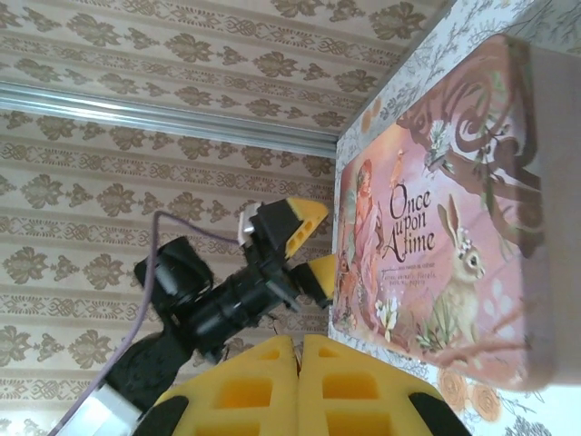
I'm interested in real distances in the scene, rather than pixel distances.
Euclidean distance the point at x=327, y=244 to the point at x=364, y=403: 721 millimeters
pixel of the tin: x=445, y=255
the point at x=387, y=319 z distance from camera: 265 millimeters
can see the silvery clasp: no
